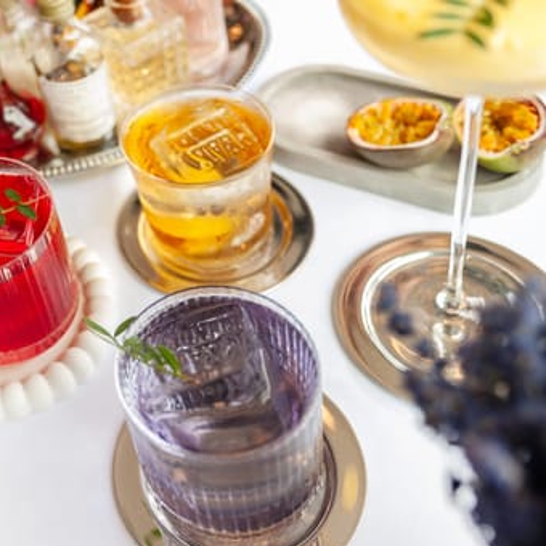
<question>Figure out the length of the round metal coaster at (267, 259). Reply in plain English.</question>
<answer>About 10.2 centimeters, I think.</answer>
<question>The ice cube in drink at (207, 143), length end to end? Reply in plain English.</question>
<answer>My estimate is 5.8 centimeters.</answer>
